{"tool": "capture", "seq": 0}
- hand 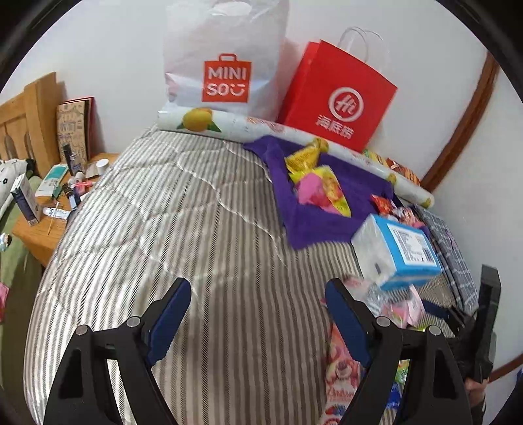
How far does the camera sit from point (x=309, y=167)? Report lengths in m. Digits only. 0.327
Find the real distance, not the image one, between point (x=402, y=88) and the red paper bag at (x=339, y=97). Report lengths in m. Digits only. 0.291
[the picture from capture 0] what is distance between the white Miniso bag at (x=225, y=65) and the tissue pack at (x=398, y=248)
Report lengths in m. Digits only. 0.398
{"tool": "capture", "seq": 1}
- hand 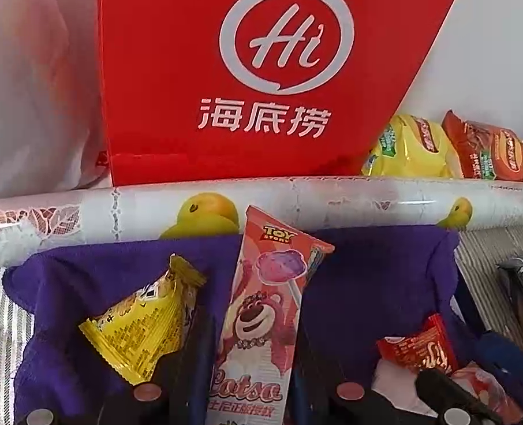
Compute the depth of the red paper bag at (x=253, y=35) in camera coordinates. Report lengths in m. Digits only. 0.190
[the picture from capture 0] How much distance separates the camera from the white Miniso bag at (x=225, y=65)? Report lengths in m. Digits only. 0.273
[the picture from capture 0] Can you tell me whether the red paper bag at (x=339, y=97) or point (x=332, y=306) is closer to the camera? point (x=332, y=306)
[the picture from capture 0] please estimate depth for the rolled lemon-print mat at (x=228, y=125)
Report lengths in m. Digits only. 0.333
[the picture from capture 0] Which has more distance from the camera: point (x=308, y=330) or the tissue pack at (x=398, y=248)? tissue pack at (x=398, y=248)
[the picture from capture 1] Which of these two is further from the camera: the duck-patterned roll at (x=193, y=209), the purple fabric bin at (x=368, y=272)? purple fabric bin
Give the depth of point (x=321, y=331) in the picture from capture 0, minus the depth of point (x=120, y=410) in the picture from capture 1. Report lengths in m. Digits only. 0.102
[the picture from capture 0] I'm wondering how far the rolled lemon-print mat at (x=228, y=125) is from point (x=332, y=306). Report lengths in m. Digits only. 0.342
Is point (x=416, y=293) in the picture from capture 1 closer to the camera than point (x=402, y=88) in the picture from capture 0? Yes.
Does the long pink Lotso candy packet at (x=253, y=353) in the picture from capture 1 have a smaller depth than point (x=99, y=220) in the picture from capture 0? Yes.
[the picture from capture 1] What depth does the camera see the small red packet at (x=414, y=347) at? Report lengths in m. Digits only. 0.228
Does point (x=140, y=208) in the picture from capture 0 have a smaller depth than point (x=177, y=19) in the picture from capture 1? No.
